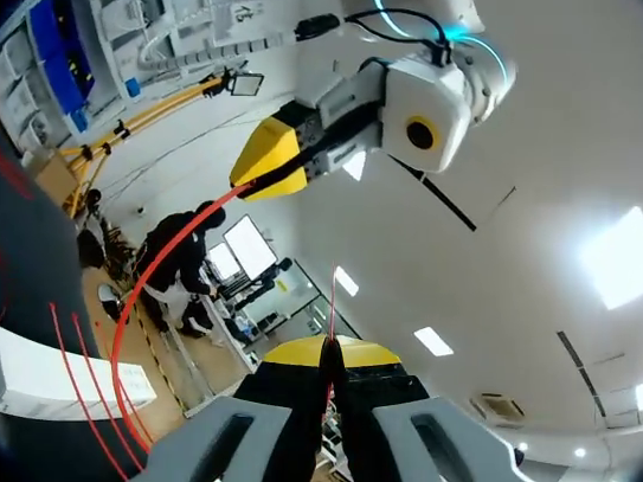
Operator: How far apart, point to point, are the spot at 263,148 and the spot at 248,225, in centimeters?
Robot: That's roughly 247.6 cm.
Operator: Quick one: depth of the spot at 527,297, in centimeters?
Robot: About 151.3 cm.
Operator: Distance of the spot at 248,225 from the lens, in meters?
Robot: Roughly 2.506 m.
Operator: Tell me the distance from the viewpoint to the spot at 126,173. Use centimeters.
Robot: 179.0 cm or so.
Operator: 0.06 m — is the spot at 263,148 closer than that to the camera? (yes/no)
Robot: no
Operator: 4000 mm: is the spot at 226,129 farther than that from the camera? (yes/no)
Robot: no
